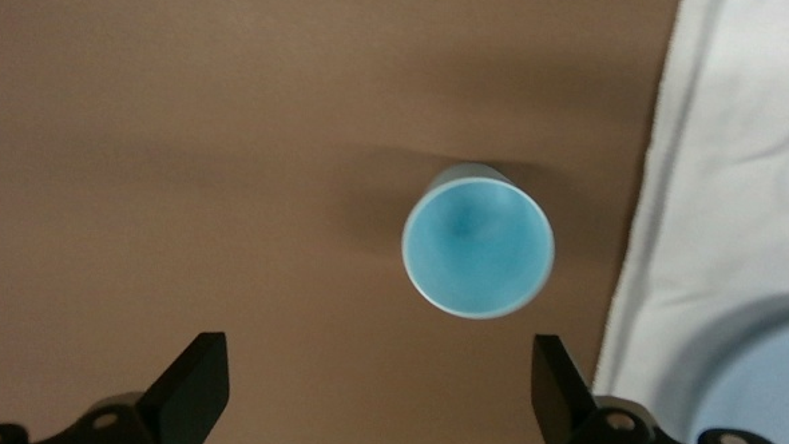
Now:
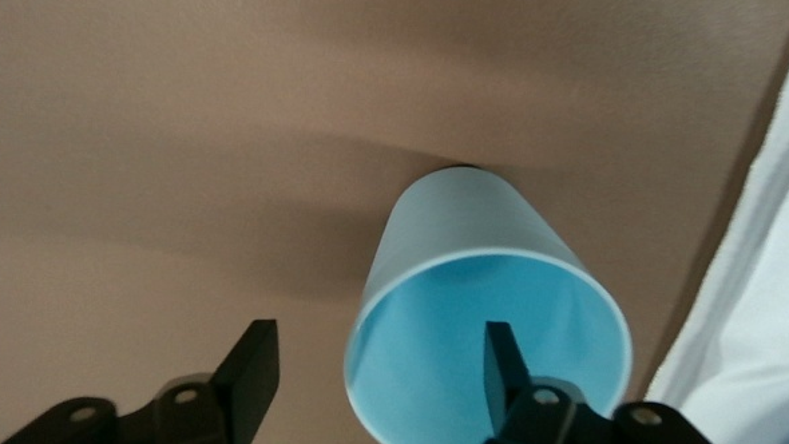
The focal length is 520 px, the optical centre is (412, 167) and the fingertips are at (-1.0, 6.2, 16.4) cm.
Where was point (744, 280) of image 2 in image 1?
[658, 232]
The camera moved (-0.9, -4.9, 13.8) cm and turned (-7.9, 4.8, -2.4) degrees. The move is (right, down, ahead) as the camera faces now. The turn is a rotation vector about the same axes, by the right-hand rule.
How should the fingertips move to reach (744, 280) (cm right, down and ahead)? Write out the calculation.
Match in image 1: (658, 232)
Lens distortion: small
Without the rotation = (658, 232) rotated by (7.9, -4.8, 2.4) degrees = (603, 168)
Shift in x = 603 − 744 = -141 px
Pixels from centre = 603 − 412 = 191 px
Depth = (focal length × move right − pixels from centre × move ahead) ÷ shift = (520 × (-0.9) − 191 × 13.8) ÷ (-141) = (-468 − 2635.8) ÷ (-141) = -3103.8 ÷ (-141) = 22.0 cm
Right of the camera ≈ 14.2 cm
Down from the camera ≈ 4.8 cm
Offset = (right, down, depth) − fingertips = (14.2, 4.8, 22.0) − (-1.0, 6.2, 16.4) = (15.2, -1.4, 5.6) cm
Would the fingertips close on that exact spot? no
